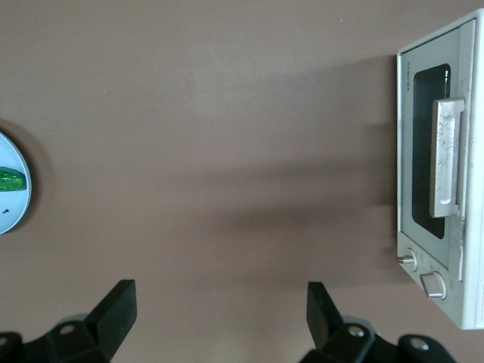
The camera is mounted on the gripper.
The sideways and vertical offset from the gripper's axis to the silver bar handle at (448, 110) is 22.8 centimetres right and 11.0 centimetres up.
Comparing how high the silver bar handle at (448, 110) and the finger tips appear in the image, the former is higher.
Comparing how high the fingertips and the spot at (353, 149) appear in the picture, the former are lower.
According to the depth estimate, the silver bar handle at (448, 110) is 31.2 centimetres from the camera.
